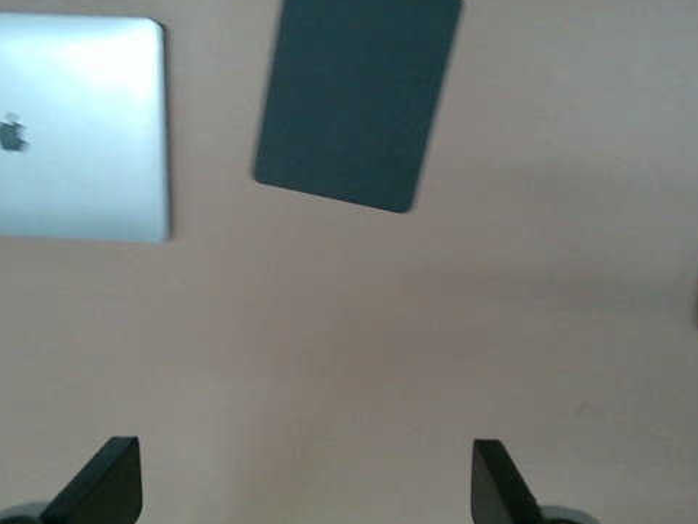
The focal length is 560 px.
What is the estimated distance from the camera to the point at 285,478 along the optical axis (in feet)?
2.139

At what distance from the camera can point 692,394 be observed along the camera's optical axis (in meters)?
0.617

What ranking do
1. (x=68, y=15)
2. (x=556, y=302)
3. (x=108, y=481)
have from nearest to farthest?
(x=108, y=481), (x=68, y=15), (x=556, y=302)

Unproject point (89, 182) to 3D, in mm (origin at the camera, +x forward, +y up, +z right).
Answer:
(552, 79, -258)

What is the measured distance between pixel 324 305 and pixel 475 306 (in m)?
0.158

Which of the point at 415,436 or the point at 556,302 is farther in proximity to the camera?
the point at 415,436

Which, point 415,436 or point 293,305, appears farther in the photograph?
point 415,436

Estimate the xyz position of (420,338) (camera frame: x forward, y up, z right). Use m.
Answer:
(0.602, -0.082, 0.075)

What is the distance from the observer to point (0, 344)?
60.9cm

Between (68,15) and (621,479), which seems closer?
(68,15)

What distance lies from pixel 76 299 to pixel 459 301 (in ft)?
1.331

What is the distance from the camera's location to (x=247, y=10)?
0.513 meters

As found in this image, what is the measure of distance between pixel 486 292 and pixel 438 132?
0.564 feet

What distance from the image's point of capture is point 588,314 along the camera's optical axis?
592 mm

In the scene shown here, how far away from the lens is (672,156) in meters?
0.547

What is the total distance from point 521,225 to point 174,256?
1.165 ft

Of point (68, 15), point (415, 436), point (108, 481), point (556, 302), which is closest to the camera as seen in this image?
point (108, 481)

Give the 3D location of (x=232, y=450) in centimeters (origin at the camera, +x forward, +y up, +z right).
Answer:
(64.2, -21.6, -13.3)

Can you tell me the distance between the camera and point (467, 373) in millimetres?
612

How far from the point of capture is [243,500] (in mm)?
661

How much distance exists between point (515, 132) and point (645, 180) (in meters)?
0.139

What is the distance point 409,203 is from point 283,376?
9.14 inches

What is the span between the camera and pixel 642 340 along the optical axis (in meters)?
0.600
